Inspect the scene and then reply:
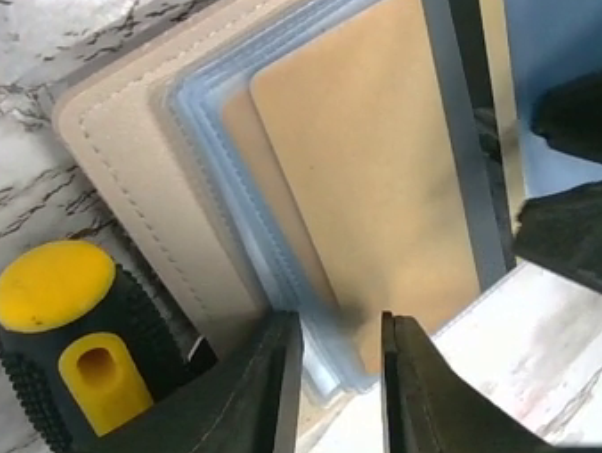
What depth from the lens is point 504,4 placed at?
139 millimetres

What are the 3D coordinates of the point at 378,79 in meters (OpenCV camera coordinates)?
(0.015, -0.027, 0.129)

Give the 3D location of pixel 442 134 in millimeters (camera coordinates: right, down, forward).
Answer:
(30, -19, 144)

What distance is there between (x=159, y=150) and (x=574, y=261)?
0.257ft

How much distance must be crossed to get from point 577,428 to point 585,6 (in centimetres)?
18.2

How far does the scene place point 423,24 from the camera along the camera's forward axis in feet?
0.42

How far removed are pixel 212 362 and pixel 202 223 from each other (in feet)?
0.11

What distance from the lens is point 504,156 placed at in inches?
6.22

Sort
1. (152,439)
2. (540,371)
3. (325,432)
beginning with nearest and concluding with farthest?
1. (152,439)
2. (325,432)
3. (540,371)

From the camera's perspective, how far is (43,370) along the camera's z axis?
111mm

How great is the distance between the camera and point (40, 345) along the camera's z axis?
109 millimetres

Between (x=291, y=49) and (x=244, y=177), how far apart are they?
24mm

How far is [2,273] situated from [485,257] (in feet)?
0.35

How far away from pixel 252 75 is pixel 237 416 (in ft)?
0.18

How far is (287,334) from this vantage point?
5.25 inches

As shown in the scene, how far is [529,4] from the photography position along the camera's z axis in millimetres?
143

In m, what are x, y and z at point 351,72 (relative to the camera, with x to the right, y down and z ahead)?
(0.009, -0.028, 0.126)

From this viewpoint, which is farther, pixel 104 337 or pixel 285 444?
pixel 285 444

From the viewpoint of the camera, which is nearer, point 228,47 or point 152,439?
point 152,439

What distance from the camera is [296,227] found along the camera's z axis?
5.34 inches

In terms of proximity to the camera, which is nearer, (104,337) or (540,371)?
(104,337)

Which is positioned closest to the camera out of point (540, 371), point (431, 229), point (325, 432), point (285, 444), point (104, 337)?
point (104, 337)

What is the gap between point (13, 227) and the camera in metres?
0.12
